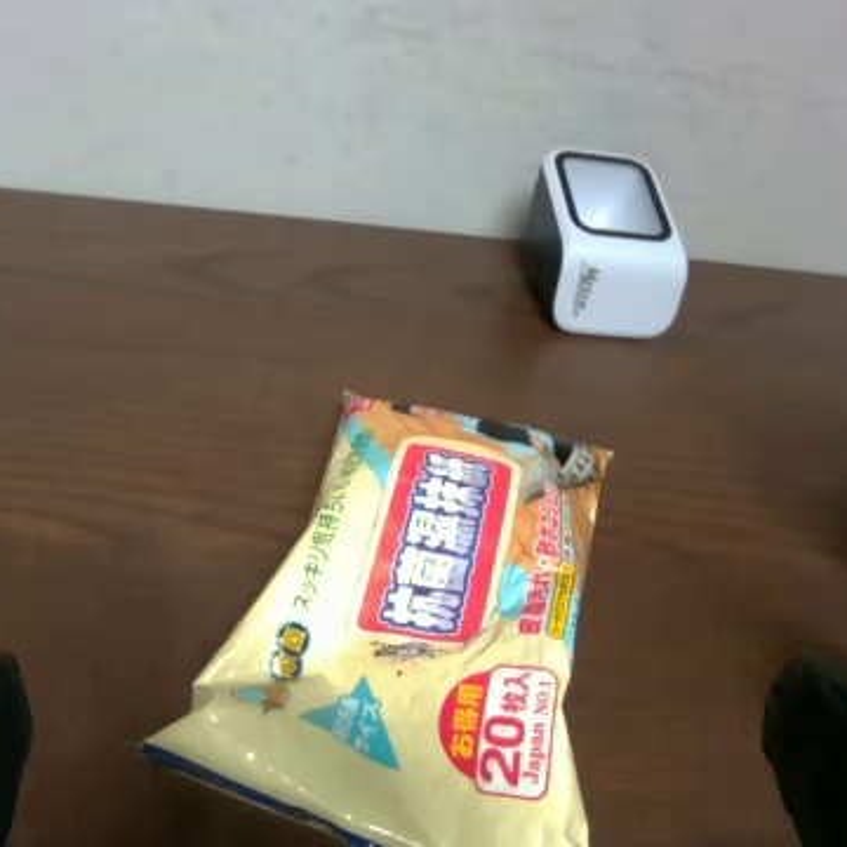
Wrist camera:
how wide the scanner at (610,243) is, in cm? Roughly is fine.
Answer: 11 centimetres
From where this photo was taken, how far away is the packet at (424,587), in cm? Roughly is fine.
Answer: 25 centimetres
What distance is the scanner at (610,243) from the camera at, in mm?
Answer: 462 millimetres
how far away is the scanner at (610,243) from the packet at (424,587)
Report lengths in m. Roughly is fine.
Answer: 0.30 metres
